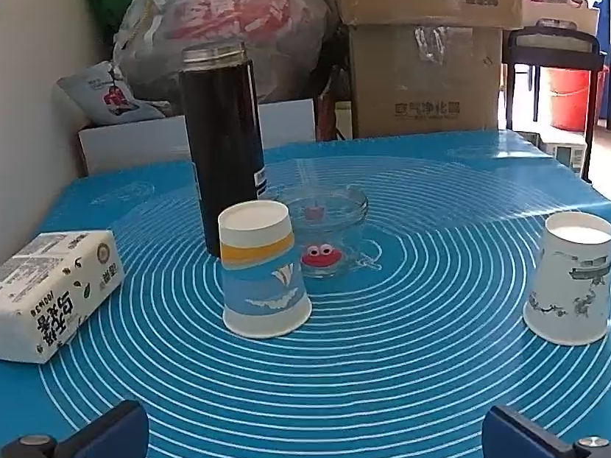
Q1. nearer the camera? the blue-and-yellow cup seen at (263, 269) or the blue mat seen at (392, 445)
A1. the blue mat

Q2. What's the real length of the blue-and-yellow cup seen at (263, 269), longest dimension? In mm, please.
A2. 101 mm

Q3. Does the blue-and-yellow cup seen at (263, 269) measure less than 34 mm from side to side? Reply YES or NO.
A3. NO

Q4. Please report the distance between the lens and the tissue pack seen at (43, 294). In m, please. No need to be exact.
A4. 0.37 m

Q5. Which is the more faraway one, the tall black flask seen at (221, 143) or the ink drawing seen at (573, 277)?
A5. the tall black flask

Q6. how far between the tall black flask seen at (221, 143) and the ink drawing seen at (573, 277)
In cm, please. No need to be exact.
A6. 30 cm

